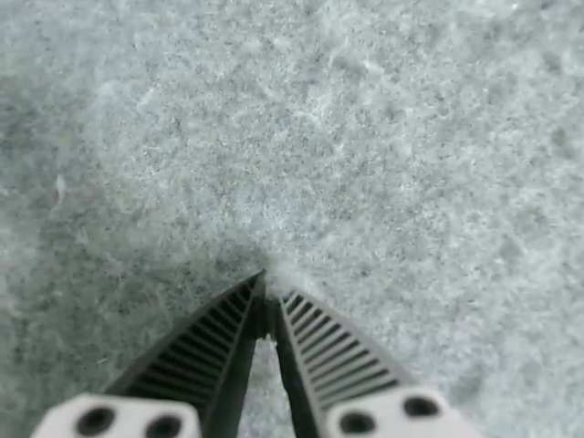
Q1. Could you estimate how far the spot at x=24, y=335 is from the camera? Roughly is fine.
A1. 141 mm.

Q2. Depth to the spot at x=383, y=319, please. Roughly is fine.
A2. 133 mm.

Q3. camera to the spot at x=262, y=257 distance pls
Roughly is fine.
A3. 138 mm.

Q4. the depth at the spot at x=406, y=145? Roughly is fine.
A4. 137 mm.

Q5. distance camera the spot at x=253, y=73
Roughly is fine.
A5. 142 mm.

